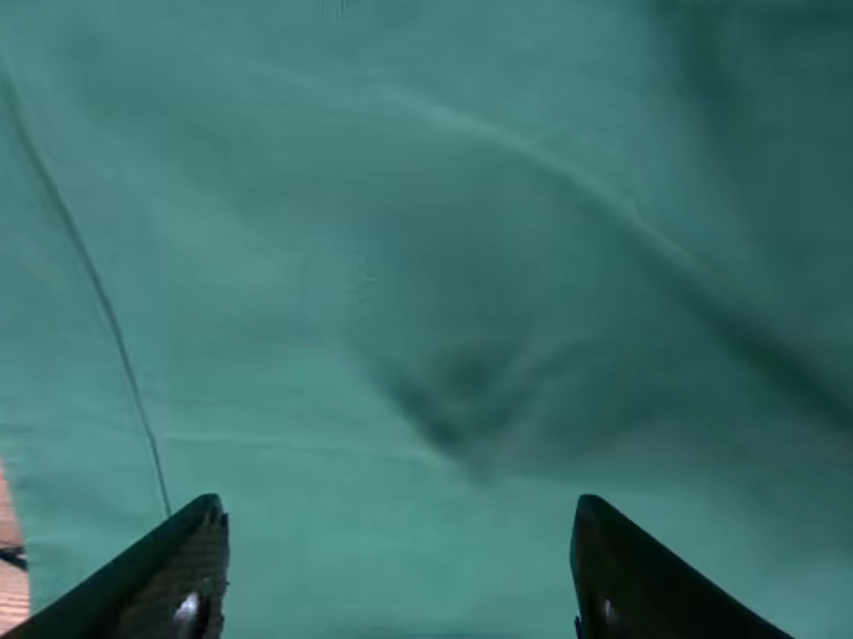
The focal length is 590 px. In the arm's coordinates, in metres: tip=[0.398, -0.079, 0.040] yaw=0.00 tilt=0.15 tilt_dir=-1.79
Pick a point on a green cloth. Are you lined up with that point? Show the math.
Green cloth: at (396, 263)
Going straight down, the gripper lands at: (407, 341)
Offset right in the picture: about -0.002 m
Offset up in the picture: about 0.021 m
Picture right, in the arm's axes = (cos(yaw), sin(yaw)) = (cos(0.00), sin(0.00)) = (1.000, 0.000)
Picture up, in the arm's axes = (-sin(yaw), cos(yaw)) = (0.000, 1.000)
Move = offset right * picture right + offset up * picture up = -0.002 * (1.000, 0.000) + 0.021 * (0.000, 1.000) = (-0.002, 0.021) m
Goal = tip + move = (0.398, -0.079) + (-0.002, 0.021) = (0.396, -0.058) m
Distance to move = sqrt((-0.002)^2 + 0.021^2) = 0.021 m
Lined up (within 0.02 m)? 0.021 >= 0.02, so no
